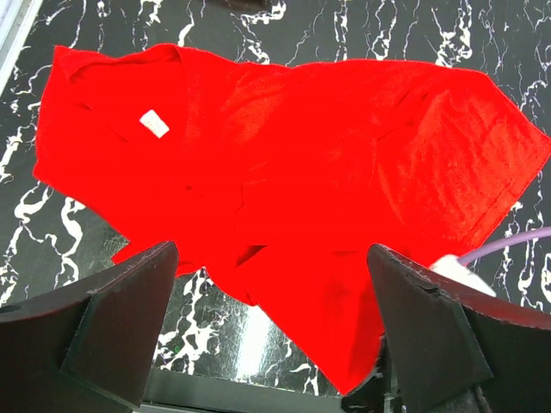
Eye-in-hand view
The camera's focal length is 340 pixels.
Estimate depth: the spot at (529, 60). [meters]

Its depth is about 0.520 m.

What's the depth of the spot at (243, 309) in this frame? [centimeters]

The camera is 36.0 cm from the spot at (243, 309).

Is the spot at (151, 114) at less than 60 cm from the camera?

yep

